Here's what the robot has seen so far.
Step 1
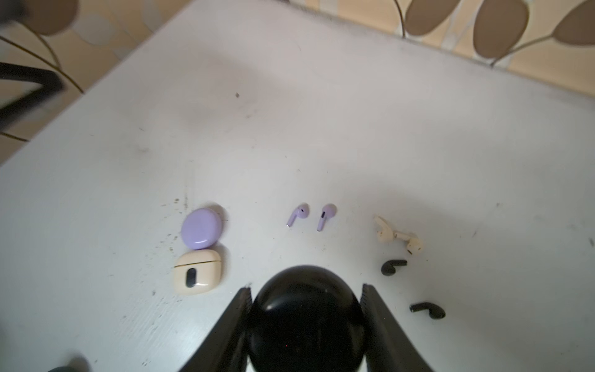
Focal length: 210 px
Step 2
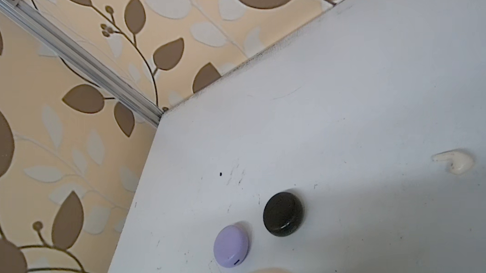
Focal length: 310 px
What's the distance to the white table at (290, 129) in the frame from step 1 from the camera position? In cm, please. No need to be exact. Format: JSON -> {"estimate_cm": 33}
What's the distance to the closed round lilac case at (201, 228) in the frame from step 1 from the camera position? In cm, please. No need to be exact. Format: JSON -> {"estimate_cm": 26}
